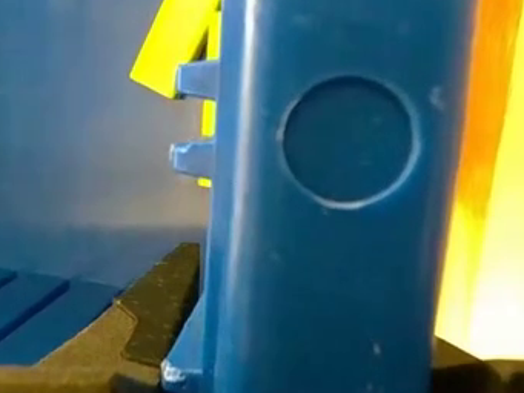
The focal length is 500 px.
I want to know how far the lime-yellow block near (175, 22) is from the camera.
The depth is 24.8 cm.
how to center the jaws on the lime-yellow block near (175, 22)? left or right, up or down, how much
Correction is 1.8 cm to the left and 4.4 cm up.
